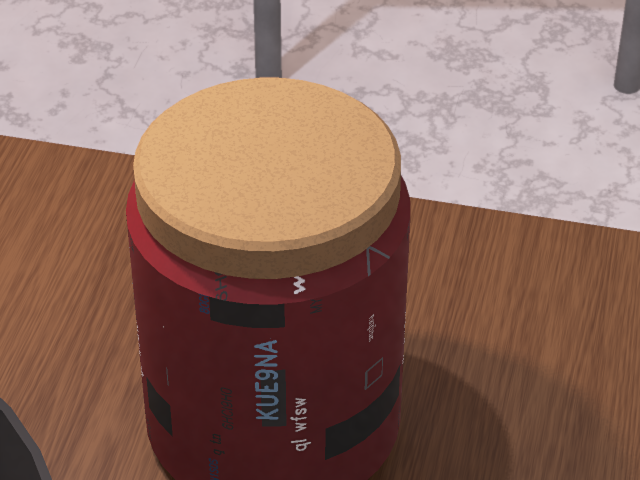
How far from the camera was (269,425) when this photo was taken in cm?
55.4

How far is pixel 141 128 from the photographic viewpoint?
1821 mm

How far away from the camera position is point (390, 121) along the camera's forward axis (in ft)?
6.01

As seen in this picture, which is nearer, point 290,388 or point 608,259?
point 290,388

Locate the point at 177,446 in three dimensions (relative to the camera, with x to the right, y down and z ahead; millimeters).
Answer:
(-47, 68, 579)

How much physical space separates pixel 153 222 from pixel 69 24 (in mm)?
1467

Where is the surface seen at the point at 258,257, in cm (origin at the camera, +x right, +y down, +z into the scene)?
(-1.8, 0.5, 51.0)

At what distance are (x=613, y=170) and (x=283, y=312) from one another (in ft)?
4.24

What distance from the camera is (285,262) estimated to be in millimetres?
512

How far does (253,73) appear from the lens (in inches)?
74.41

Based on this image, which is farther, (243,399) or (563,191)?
(563,191)

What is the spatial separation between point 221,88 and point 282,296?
8.0cm

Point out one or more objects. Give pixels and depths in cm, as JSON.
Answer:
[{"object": "jar", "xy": [270, 283], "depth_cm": 51.8}]

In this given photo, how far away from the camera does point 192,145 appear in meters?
0.54

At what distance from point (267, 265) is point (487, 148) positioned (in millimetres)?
1304

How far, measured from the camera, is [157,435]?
590 millimetres

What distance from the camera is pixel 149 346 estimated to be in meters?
0.56

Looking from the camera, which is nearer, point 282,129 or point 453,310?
point 282,129
